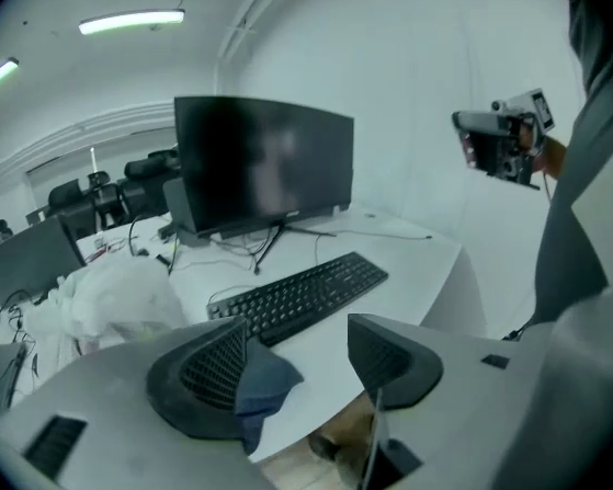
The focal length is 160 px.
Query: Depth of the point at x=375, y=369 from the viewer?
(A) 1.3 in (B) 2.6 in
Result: B
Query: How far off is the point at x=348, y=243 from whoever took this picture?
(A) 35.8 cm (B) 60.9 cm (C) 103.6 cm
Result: B
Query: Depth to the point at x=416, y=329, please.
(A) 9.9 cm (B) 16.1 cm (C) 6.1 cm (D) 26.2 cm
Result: C
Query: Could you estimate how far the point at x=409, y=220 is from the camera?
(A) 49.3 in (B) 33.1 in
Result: B
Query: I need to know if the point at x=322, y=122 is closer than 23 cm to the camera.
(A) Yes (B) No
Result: B
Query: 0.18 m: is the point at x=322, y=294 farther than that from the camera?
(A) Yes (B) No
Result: A
